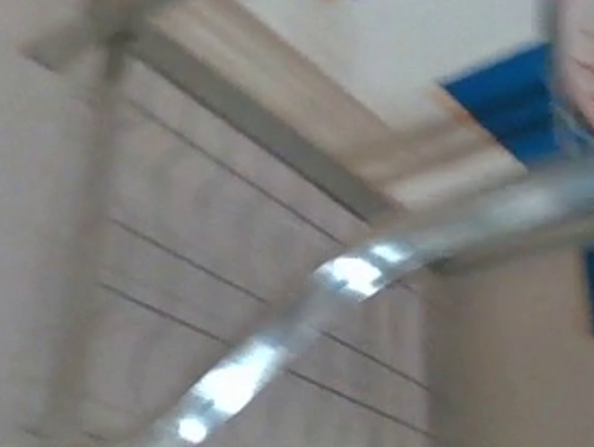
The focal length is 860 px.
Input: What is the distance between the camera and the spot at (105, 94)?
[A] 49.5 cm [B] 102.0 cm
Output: A
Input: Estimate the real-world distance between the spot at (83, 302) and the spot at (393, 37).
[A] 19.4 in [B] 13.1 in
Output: B
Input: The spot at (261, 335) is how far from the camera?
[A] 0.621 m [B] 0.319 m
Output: B
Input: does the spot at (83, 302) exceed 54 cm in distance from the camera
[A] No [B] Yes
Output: A
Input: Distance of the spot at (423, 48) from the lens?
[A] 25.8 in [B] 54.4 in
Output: A
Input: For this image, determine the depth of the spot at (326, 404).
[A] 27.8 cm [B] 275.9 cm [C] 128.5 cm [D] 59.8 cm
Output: D
